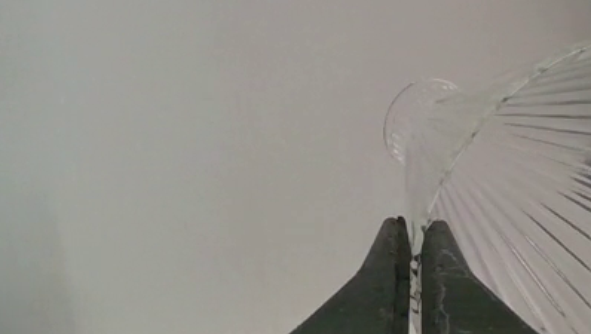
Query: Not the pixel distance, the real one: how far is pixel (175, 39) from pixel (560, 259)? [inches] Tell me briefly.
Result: About 8.7 in, straight-line.
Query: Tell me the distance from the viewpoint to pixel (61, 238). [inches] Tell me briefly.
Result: About 12.6 in.
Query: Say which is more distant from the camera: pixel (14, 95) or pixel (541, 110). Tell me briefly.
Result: Pixel (14, 95), it's more distant.
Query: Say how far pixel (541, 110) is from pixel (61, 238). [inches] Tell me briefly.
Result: Around 9.4 in.
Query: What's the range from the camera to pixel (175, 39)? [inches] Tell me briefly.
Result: That's 12.8 in.
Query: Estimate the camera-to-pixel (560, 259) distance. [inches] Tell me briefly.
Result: 6.7 in.
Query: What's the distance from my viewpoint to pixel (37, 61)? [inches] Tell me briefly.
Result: 12.1 in.
